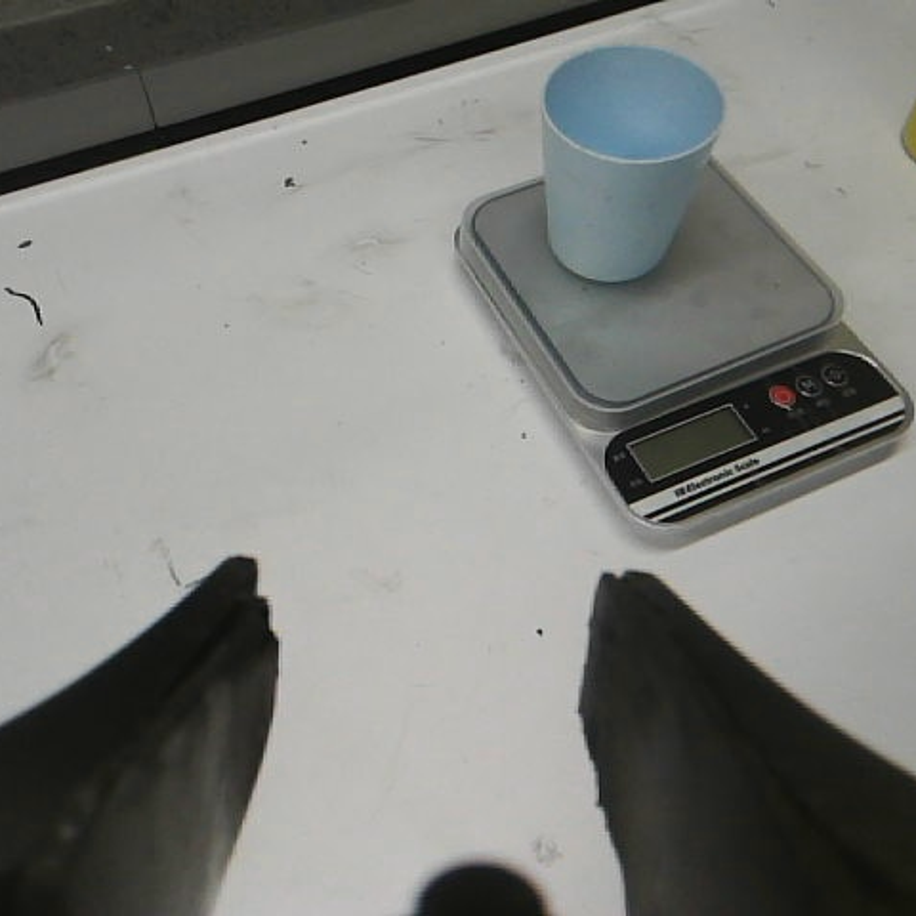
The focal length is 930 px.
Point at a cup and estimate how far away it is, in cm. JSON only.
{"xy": [632, 113], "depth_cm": 42.2}
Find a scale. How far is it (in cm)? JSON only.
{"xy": [708, 382], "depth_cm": 41.8}
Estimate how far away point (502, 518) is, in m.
0.414
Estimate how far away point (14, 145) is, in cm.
52.3
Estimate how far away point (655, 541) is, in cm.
40.5
